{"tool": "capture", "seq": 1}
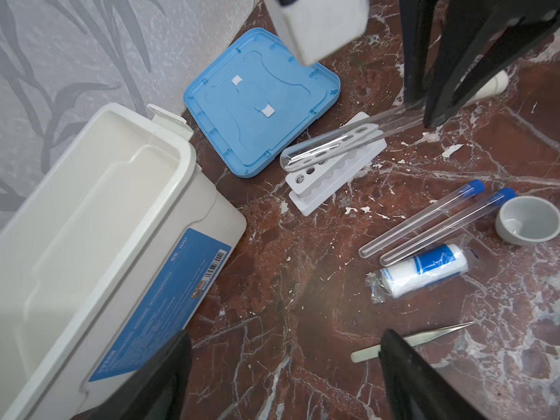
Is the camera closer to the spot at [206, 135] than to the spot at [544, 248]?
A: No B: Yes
A
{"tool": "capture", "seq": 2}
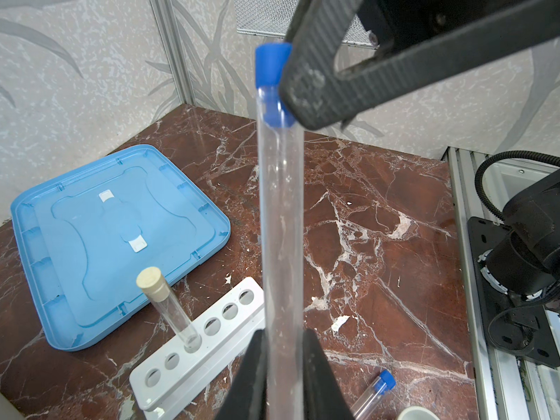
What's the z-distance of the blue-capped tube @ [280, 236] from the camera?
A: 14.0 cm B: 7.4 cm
B
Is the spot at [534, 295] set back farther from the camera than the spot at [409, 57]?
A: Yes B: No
A
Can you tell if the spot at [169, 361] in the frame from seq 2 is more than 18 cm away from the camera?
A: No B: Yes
B
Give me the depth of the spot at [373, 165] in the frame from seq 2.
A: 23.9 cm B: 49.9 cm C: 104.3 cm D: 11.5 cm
B
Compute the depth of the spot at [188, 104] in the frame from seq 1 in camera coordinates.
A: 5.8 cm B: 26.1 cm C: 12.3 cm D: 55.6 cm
D
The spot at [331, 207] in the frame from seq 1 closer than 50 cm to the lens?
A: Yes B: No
A
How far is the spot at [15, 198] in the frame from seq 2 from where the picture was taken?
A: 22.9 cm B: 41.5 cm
B
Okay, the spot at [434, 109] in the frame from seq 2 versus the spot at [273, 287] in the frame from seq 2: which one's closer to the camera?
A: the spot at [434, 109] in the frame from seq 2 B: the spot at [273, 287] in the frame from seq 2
B
